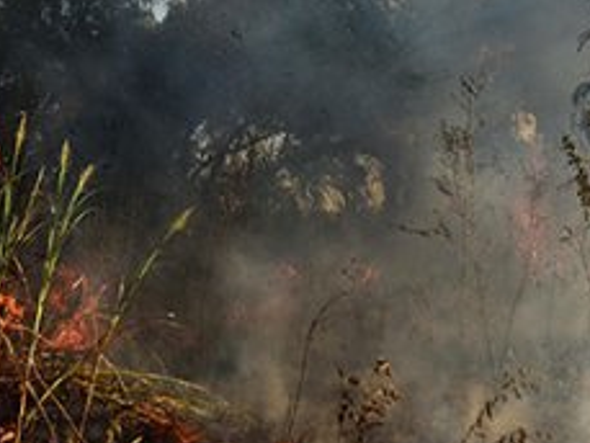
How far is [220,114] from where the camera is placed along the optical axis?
15.8m

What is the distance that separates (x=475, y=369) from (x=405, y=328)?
1.49m

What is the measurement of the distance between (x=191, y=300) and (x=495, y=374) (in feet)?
12.6

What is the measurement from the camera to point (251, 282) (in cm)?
1230

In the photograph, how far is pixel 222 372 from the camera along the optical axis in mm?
10478

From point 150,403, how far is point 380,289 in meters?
5.46

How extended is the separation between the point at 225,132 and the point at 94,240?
452 cm

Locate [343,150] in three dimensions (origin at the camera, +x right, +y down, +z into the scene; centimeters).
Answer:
(76, -112, 1543)

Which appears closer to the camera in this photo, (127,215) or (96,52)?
(127,215)

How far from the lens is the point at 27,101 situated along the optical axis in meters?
15.3

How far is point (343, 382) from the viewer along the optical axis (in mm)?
9675

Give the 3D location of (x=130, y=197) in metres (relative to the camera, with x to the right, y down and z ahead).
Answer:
(-2.37, -0.35, 13.92)

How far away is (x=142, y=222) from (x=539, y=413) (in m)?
6.65

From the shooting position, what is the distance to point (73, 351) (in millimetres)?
7596

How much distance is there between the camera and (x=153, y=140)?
15511mm

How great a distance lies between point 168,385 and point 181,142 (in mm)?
7467

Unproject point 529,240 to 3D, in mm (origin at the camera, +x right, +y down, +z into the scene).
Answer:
(3049, 251, 12888)

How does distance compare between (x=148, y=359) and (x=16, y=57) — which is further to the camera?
(x=16, y=57)

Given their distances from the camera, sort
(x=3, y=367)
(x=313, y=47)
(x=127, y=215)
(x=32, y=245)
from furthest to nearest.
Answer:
(x=313, y=47) > (x=127, y=215) > (x=32, y=245) > (x=3, y=367)

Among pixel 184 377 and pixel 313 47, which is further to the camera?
pixel 313 47

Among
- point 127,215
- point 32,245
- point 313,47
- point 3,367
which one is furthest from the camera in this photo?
point 313,47

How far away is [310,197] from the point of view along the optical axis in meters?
15.4

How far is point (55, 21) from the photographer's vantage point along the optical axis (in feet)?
55.1
